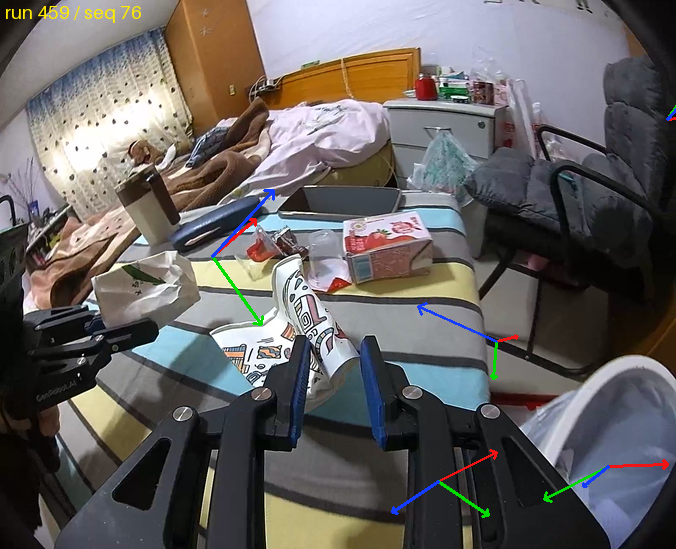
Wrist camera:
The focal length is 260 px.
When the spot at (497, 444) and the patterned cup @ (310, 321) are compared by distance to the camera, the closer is the spot at (497, 444).
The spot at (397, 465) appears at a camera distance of 11.0 cm.
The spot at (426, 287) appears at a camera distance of 19.7 cm.
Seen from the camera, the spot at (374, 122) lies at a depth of 81.5 cm.
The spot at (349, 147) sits 78.3 cm from the camera.
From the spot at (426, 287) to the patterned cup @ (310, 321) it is 11.2 cm.
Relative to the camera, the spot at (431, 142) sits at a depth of 69.9 cm.
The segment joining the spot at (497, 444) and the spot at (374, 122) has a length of 98.9 cm.
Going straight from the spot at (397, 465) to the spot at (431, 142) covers 84.2 cm.
